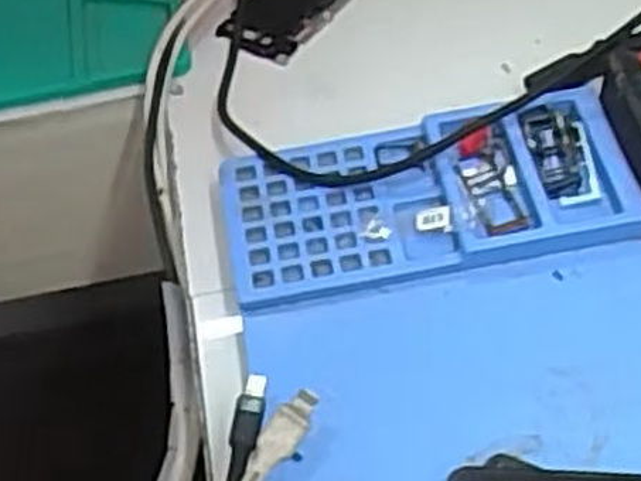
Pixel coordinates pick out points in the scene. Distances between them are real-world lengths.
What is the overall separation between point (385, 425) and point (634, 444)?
0.08 m

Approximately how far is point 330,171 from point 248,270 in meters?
0.05

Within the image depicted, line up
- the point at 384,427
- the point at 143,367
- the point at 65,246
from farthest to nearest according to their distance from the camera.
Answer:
the point at 143,367 > the point at 65,246 > the point at 384,427

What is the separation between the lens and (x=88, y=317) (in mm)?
1253

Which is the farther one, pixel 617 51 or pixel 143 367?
pixel 143 367

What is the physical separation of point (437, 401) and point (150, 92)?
0.20 metres

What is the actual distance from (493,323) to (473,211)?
0.05 meters

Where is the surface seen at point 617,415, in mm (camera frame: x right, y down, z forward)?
(95, 56, 322)

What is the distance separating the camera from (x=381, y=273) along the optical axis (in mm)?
362

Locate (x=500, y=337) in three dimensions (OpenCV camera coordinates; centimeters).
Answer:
(6.1, 3.3, 34.7)

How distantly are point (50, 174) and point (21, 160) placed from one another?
1.4cm

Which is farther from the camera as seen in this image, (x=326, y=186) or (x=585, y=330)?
(x=326, y=186)

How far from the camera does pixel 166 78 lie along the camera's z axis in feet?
1.47

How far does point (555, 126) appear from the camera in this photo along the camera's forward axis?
395 mm

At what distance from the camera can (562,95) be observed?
40.0cm

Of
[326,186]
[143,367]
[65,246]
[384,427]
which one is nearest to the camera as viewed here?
[384,427]

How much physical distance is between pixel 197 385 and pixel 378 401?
65 millimetres

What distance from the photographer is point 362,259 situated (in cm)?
36.7

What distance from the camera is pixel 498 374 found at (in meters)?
0.34

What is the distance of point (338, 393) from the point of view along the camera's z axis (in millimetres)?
337

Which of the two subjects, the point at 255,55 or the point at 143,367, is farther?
the point at 143,367

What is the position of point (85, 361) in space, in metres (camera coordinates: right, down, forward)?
(-0.277, 0.143, 1.236)

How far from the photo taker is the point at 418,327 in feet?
1.15
